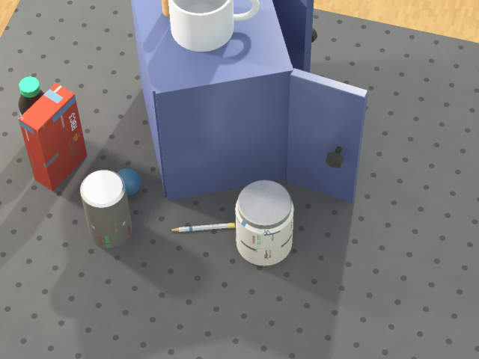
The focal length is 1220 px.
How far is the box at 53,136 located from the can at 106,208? 0.15 metres
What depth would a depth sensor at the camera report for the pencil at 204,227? 1.87 metres
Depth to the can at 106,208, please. 1.76 metres
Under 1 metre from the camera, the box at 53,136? no
